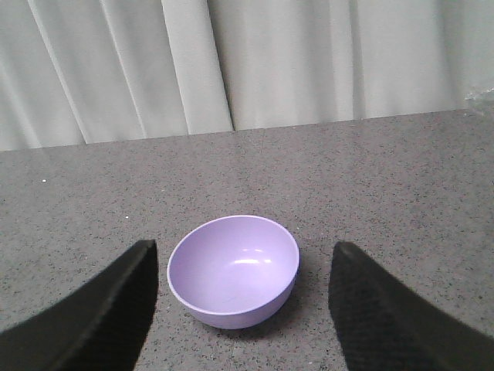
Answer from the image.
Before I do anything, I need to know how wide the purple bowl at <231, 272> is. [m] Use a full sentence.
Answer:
The width of the purple bowl at <231, 272> is 0.130 m.
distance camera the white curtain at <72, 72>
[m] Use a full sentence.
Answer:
Relative to the camera, the white curtain at <72, 72> sits at a depth of 0.742 m.
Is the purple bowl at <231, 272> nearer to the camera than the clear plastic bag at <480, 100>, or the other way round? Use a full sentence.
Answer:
Depth-wise, of the clear plastic bag at <480, 100> and the purple bowl at <231, 272>, the nearer is the purple bowl.
